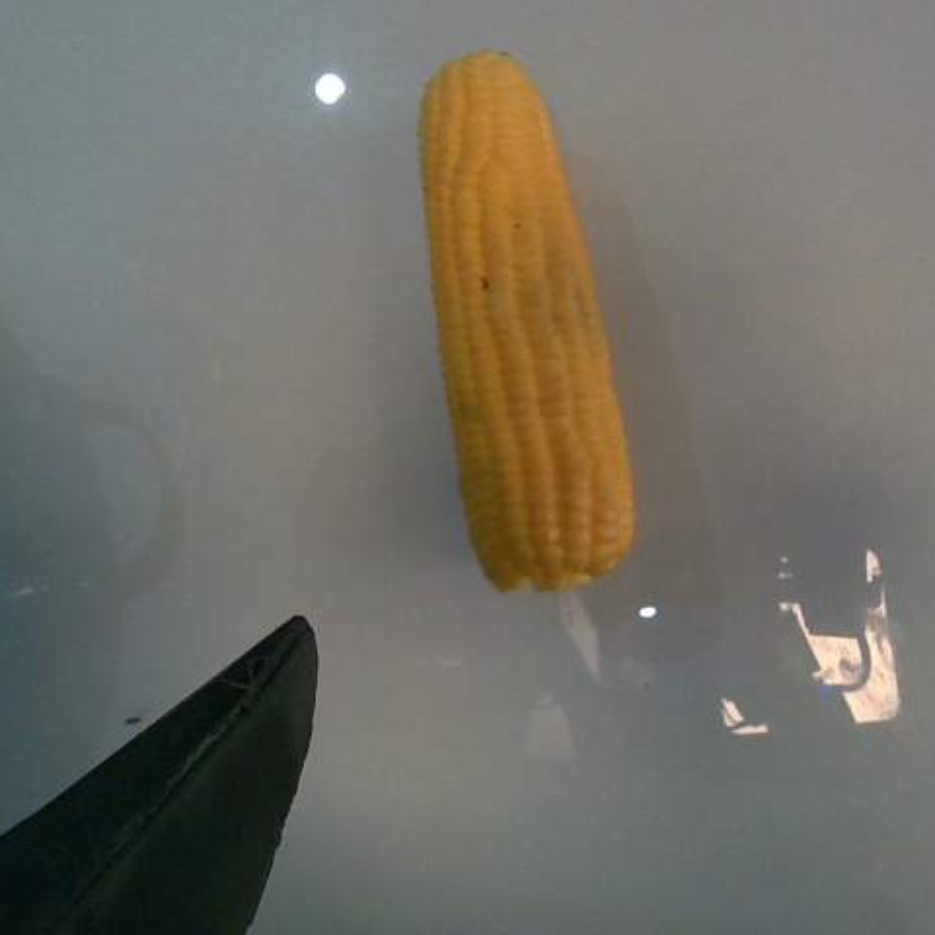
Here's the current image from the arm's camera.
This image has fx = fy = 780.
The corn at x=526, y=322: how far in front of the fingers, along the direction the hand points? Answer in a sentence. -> Ignoring sideways offset, the corn at x=526, y=322 is ahead of the fingertips along the approach axis by 4.8 in.
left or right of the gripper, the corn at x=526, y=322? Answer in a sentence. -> To reach the corn at x=526, y=322, the hand has to go left.
